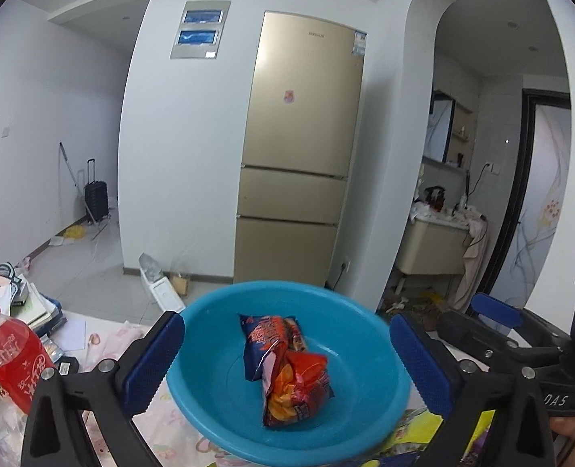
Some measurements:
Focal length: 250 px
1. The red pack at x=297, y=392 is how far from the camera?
0.25 m
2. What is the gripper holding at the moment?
Nothing
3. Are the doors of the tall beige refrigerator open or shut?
The refrigerator's doors are shut.
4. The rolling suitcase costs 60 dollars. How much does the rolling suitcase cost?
The rolling suitcase costs 60 dollars.
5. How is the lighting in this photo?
Bright and fairly even
